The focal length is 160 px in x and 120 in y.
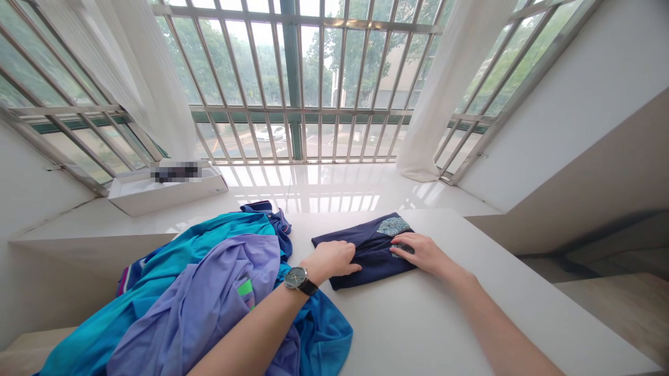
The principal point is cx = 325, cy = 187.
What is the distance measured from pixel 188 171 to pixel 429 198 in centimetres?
145.0

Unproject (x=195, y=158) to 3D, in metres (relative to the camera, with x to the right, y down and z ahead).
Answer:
(-0.809, -0.237, 1.005)

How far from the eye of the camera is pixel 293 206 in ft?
5.044

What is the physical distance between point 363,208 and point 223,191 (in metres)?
1.223

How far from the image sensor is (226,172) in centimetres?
117.2

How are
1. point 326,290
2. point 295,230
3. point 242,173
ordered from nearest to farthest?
point 326,290, point 242,173, point 295,230

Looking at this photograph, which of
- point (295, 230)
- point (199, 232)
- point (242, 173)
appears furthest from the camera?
point (295, 230)

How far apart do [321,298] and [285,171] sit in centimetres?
102.9

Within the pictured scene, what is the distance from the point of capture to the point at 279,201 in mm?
1480

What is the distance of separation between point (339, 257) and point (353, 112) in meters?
0.972

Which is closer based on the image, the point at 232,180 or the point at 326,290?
the point at 326,290

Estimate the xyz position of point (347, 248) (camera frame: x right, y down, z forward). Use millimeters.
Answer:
(45, 169, 340)

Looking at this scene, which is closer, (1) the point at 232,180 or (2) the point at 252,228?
(2) the point at 252,228

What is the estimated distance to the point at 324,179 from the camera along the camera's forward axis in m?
1.293

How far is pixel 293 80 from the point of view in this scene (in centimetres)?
81.8

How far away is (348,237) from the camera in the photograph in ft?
1.473

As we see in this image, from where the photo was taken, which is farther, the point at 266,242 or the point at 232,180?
the point at 232,180

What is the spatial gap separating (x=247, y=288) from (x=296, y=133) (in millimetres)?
1036

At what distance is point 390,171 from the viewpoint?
1.222 metres

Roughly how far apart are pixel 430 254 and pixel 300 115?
102.0 cm

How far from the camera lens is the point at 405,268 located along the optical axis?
14.69 inches

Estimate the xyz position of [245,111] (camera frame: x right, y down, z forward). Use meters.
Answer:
(-0.435, -0.542, 0.870)

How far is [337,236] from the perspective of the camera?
1.503 feet
